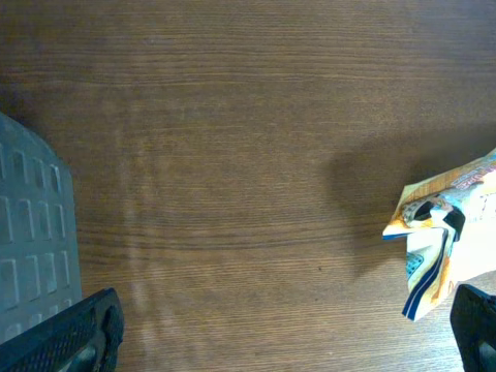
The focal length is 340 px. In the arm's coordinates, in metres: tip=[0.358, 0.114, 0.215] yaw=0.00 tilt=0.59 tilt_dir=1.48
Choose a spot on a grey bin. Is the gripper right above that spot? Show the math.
Grey bin: at (4, 238)
Going straight down, the gripper lands at: (272, 253)
Error right in the picture ≈ -0.168 m
Error up in the picture ≈ 0.015 m
Picture right, in the arm's axes = (cos(yaw), sin(yaw)) = (cos(0.00), sin(0.00)) = (1.000, 0.000)
Picture up, in the arm's axes = (-sin(yaw), cos(yaw)) = (0.000, 1.000)
Move = error right × picture right + error up × picture up = -0.168 × (1.000, 0.000) + 0.015 × (0.000, 1.000) = (-0.168, 0.015) m
New position = tip + move = (0.358, 0.114) + (-0.168, 0.015) = (0.190, 0.129) m
Length of the move = √((-0.168)² + 0.015²) = 0.169 m
Lined up (within 0.02 m)? 0.169 ≥ 0.02, so no
